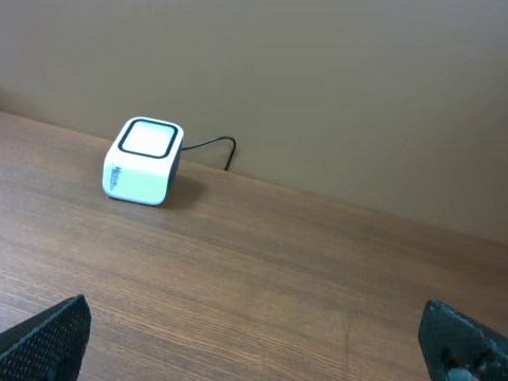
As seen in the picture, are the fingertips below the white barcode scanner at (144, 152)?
yes
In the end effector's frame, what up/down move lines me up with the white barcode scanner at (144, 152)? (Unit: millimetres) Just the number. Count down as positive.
79
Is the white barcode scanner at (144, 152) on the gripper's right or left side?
left
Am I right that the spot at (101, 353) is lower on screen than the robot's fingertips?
yes
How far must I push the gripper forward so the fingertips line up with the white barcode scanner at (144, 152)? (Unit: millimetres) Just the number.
377
